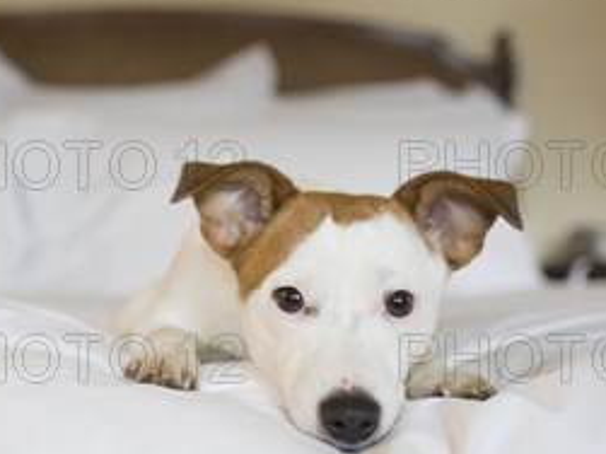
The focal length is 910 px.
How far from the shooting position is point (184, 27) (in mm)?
3263

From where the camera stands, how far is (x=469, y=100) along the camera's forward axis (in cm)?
284

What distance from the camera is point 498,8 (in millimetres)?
3632

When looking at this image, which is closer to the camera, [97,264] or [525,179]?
[97,264]

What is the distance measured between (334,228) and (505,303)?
0.68 meters

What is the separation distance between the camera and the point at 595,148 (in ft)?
12.0

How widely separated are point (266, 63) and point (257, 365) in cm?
183

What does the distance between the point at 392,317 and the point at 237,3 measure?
2.40 metres

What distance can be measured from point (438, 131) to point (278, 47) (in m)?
1.07

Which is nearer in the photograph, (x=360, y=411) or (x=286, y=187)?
(x=360, y=411)

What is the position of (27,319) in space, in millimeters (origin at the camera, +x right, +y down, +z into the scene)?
(-369, 125, 1191)

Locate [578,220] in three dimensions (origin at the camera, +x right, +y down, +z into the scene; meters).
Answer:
(1.01, -0.02, 3.64)

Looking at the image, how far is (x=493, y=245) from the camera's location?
231 cm

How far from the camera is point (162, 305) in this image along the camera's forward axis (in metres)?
1.43

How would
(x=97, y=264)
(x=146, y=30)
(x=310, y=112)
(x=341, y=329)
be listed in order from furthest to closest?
1. (x=146, y=30)
2. (x=310, y=112)
3. (x=97, y=264)
4. (x=341, y=329)

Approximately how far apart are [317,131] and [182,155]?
34cm

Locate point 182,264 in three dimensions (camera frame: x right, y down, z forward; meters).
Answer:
(-0.20, 0.06, 1.51)

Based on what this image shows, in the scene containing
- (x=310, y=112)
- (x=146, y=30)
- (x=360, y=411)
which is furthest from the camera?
(x=146, y=30)

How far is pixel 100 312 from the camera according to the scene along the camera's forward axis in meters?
1.74

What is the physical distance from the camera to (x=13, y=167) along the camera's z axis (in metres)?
2.21

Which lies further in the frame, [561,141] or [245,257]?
[561,141]

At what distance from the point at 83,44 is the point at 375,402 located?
250cm

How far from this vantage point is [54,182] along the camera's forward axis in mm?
2286
